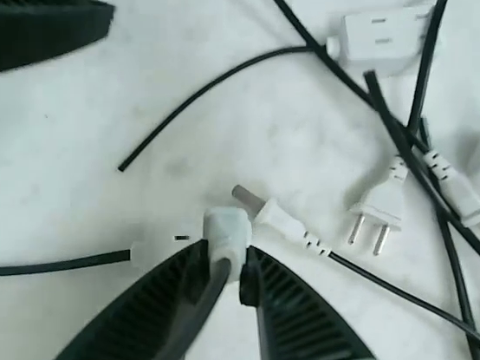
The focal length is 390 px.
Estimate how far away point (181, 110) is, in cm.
21.0
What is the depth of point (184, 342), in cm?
9.0
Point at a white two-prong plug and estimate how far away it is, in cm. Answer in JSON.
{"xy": [379, 207], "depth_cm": 18.6}
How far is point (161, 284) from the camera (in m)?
0.109
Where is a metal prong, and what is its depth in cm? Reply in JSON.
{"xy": [360, 220], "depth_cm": 19.2}
